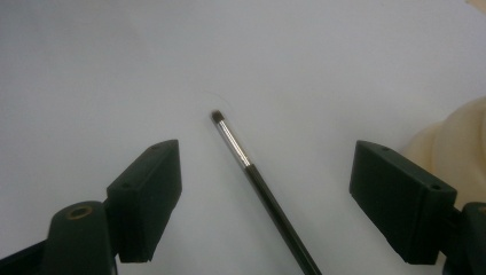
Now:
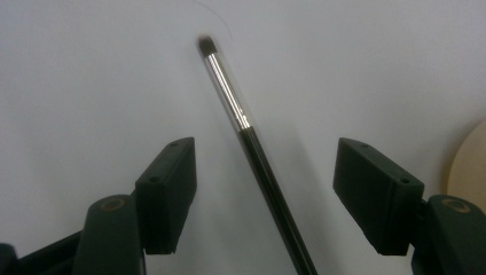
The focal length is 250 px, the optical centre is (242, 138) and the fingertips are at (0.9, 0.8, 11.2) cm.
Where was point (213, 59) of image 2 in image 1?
[223, 124]
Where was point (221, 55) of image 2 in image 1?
[227, 121]
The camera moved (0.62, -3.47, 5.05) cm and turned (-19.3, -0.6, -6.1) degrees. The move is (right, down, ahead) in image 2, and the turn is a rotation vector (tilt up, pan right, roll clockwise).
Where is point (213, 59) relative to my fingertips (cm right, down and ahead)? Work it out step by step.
Same point in image 1: (223, 124)
Lens distortion: small
With the camera's turn undone = (223, 124) rotated by (19.3, 0.6, 6.1) degrees = (231, 33)
Parallax in y = 33 - 59 = -26 px
Pixels from centre = 33 - 138 = -105 px
Depth = (focal length · move down - pixels from centre · move ahead) / parallax = (250 · (-3.47) - (-105) · 5.05) / (-26) = (-867.5 - (-530.25)) / (-26) = -337.25 / (-26) = 13.0 cm
Right of the camera = (x - centre x) · depth / focal length = (213 - 242) · 13.0 / 250 = -1.5 cm
Down from the camera = (y - centre y) · depth / focal length = (59 - 138) · 13.0 / 250 = -4.1 cm
Offset = (right, down, depth) - fingertips = (-1.5, -4.1, 13.0) - (0.9, 0.8, 11.2) = (-2.4, -4.9, 1.8) cm
Between the fingers? no
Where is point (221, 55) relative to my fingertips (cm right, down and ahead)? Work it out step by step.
Same point in image 1: (227, 121)
Lens distortion: small
With the camera's turn undone = (227, 121) rotated by (19.3, 0.6, 6.1) degrees = (235, 30)
Parallax in y = 30 - 55 = -25 px
Pixels from centre = 30 - 138 = -108 px
Depth = (focal length · move down - pixels from centre · move ahead) / parallax = (250 · (-3.47) - (-108) · 5.05) / (-25) = (-867.5 - (-545.4)) / (-25) = -322.1 / (-25) = 12.9 cm
Right of the camera = (x - centre x) · depth / focal length = (221 - 242) · 12.9 / 250 = -1.1 cm
Down from the camera = (y - centre y) · depth / focal length = (55 - 138) · 12.9 / 250 = -4.3 cm
Offset = (right, down, depth) - fingertips = (-1.1, -4.3, 12.9) - (0.9, 0.8, 11.2) = (-2.0, -5.1, 1.7) cm
Between the fingers? no
